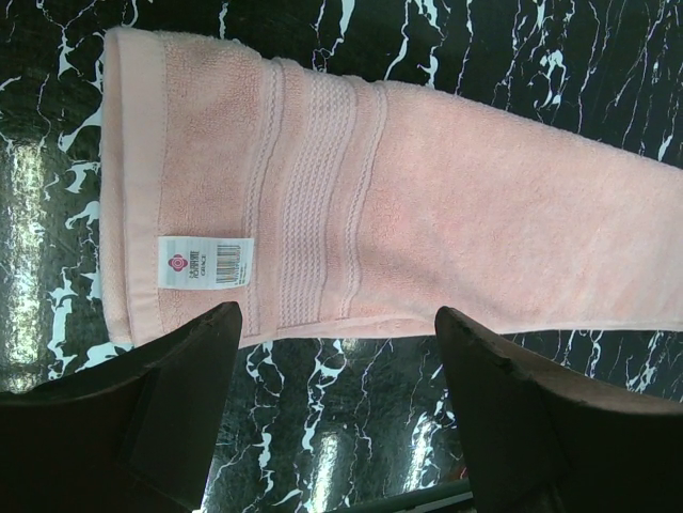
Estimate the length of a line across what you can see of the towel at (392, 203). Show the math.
Physical size ~ 17.1 cm
Opposite edges: (391, 337), (393, 83)
Size in the image = sqrt((393 - 391)**2 + (337 - 83)**2) = 254 px
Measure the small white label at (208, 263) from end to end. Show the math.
Physical size ~ 4.8 cm
Opposite edges: (159, 262), (250, 265)
Size in the image = sqrt((250 - 159)**2 + (265 - 262)**2) = 91 px
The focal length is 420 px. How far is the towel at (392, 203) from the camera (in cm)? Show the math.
Distance = focal length * physical size / size in the image = 420 * 17.1 / 254 = 28.3 cm
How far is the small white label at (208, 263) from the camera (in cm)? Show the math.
Distance = focal length * physical size / size in the image = 420 * 4.8 / 91 = 22.2 cm
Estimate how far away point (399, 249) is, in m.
0.275
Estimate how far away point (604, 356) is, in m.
0.473
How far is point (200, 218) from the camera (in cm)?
21.7
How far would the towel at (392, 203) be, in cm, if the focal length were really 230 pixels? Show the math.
Distance = focal length * physical size / size in the image = 230 * 17.1 / 254 = 15.5 cm
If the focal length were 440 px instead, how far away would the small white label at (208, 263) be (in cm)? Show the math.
Distance = focal length * physical size / size in the image = 440 * 4.8 / 91 = 23.2 cm
